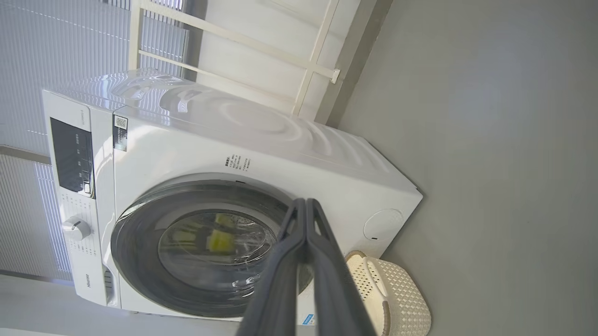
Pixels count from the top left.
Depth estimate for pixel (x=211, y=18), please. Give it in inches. Around 39.8 inches.
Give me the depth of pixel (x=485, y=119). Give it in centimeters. Around 45.1 centimeters.
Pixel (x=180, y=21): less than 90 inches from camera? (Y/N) Y.
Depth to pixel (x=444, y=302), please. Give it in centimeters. Around 44.8 centimeters.
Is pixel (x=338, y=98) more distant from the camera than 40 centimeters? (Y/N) Y.
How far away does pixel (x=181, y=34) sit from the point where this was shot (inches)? Around 40.8 inches.
